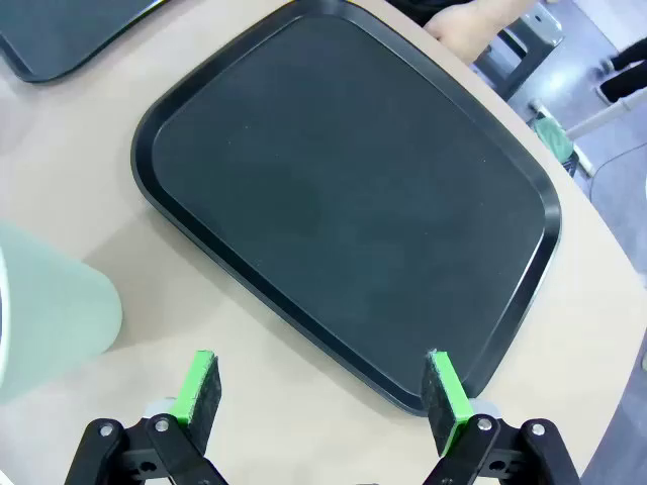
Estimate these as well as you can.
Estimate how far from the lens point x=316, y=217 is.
27.4 cm.

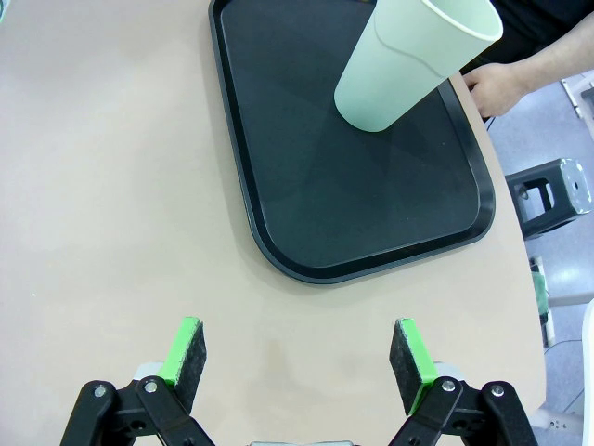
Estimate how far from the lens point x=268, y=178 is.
28.2 cm.

